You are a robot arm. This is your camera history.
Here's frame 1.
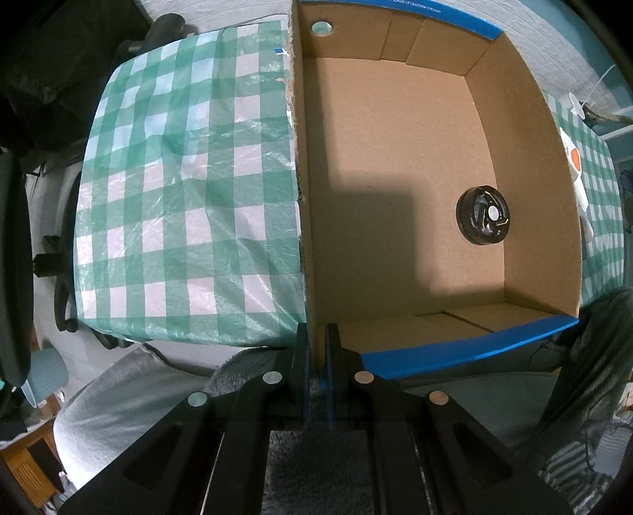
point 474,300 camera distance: 213 mm
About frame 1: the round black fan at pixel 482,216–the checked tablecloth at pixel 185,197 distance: 292 mm
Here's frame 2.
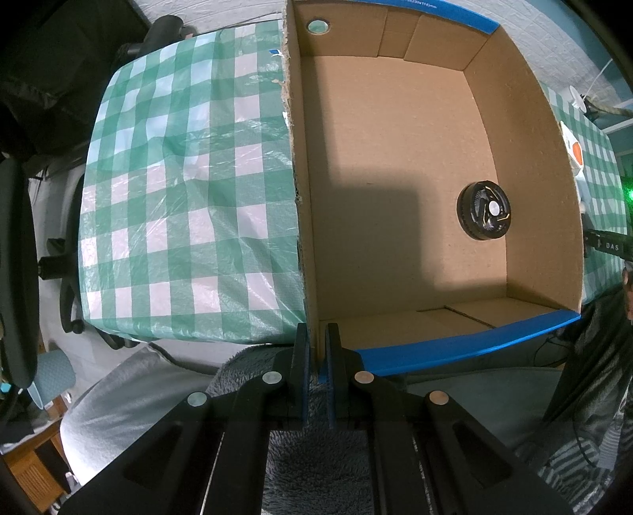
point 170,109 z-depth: 210 mm
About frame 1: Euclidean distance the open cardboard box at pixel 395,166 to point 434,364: 179 mm
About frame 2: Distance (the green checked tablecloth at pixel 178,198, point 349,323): 211 mm
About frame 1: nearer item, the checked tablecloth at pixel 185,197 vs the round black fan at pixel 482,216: the round black fan
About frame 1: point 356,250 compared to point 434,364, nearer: point 434,364
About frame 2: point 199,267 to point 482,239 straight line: 282 mm
